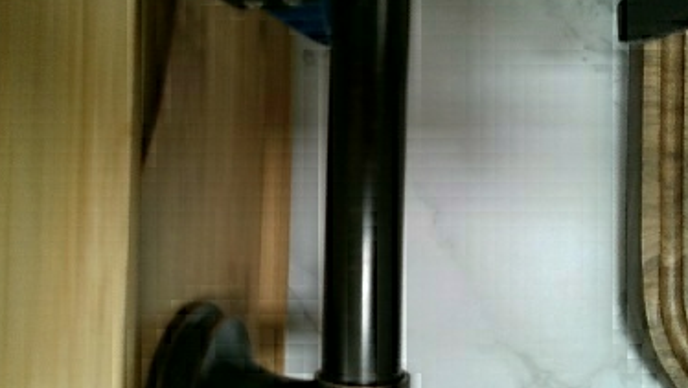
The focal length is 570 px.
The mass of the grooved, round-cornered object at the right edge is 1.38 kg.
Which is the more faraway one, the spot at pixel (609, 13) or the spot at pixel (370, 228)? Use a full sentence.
In terms of distance to the camera, between the spot at pixel (609, 13) and the spot at pixel (370, 228) the larger belongs to the spot at pixel (609, 13).
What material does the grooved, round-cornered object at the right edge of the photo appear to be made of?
Wood
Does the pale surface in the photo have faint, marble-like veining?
Yes, the pale surface has faint, marble-like veining.
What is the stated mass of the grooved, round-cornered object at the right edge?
1.38 kg
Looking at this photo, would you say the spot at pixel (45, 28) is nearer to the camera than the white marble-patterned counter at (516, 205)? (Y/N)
Y
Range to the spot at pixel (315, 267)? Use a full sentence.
Seen from the camera, the spot at pixel (315, 267) lies at a depth of 23.7 cm.
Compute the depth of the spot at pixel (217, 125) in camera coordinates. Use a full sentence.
The spot at pixel (217, 125) lies at roughly 17.3 cm from the camera.
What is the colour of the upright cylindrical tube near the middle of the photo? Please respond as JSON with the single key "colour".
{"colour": "black"}
